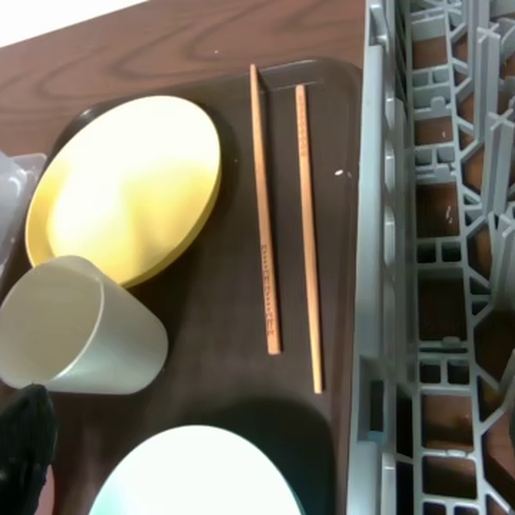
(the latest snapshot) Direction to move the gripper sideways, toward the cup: left.
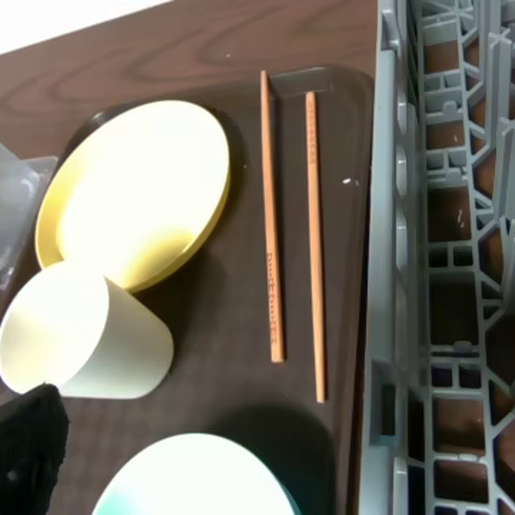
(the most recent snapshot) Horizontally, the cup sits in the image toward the left.
